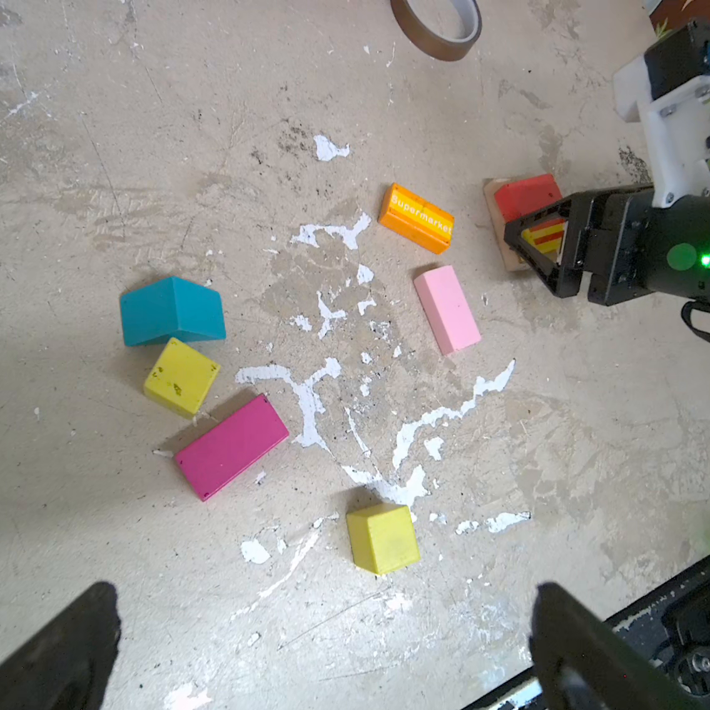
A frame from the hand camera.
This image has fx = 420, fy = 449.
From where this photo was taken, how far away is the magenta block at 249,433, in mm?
about 244 mm

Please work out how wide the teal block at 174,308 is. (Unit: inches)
about 1.2 in

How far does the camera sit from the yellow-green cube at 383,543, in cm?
about 24.3 cm

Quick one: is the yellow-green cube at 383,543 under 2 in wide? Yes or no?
yes

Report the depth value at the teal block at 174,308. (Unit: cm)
about 22.9 cm

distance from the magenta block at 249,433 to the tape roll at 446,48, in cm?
about 37.5 cm

